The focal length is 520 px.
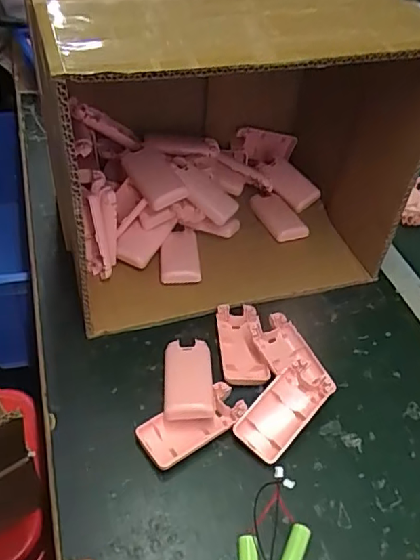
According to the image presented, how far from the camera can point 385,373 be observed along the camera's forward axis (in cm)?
52.6

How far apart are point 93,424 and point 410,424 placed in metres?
0.289

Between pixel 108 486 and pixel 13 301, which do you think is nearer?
pixel 108 486

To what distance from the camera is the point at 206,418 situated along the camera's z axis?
45.4 centimetres

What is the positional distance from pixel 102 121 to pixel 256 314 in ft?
0.945

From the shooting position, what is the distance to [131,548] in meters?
0.391

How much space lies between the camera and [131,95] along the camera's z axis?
656 millimetres

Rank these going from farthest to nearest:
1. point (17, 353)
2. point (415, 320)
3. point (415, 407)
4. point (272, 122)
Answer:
point (17, 353) → point (272, 122) → point (415, 320) → point (415, 407)

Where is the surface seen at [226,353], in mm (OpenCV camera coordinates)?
(16, 72, 516)

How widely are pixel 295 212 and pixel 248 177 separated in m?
0.077

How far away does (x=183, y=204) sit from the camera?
22.68 inches

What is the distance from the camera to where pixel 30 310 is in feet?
2.712

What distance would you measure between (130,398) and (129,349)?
0.057 m

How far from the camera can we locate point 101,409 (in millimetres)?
471

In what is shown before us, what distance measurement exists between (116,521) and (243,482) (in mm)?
106

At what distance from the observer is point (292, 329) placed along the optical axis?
20.64 inches

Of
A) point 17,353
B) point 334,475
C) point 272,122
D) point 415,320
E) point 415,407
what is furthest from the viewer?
point 17,353

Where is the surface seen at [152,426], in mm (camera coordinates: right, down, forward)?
(-50, 127, 450)

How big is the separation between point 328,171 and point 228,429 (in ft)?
1.285

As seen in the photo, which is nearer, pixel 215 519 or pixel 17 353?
pixel 215 519

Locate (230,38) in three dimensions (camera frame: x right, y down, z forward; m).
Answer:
(0.017, -0.199, 0.433)

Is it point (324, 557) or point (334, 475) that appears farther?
point (334, 475)

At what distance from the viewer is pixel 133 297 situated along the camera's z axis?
0.596m
